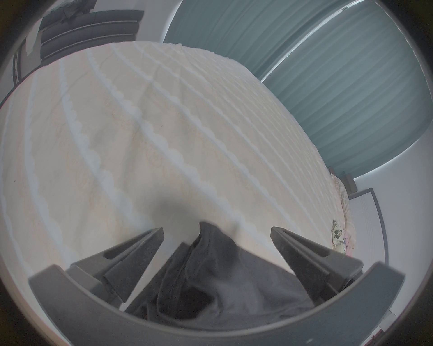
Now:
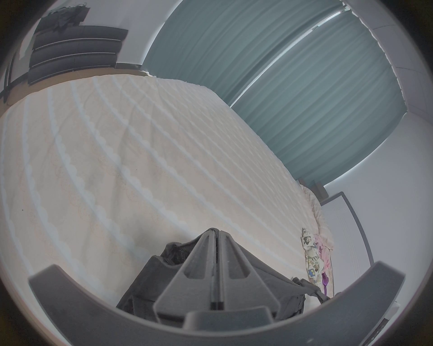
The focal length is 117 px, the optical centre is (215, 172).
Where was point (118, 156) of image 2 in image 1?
[138, 110]
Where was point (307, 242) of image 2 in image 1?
[337, 236]
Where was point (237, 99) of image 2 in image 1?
[267, 75]
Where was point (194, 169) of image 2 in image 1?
[234, 134]
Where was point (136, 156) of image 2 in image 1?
[162, 112]
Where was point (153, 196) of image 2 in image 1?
[184, 160]
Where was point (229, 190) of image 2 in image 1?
[273, 165]
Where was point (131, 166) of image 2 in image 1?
[155, 121]
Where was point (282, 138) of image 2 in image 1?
[315, 120]
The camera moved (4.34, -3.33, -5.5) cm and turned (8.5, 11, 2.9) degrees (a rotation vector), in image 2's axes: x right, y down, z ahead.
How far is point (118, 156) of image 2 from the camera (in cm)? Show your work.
Same point in image 1: (138, 110)
Lens distortion: too large to triangulate
Estimated depth ≈ 18.0 cm
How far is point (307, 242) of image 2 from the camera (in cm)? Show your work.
Same point in image 1: (337, 236)
Lens distortion: too large to triangulate
Estimated depth ≈ 44.8 cm
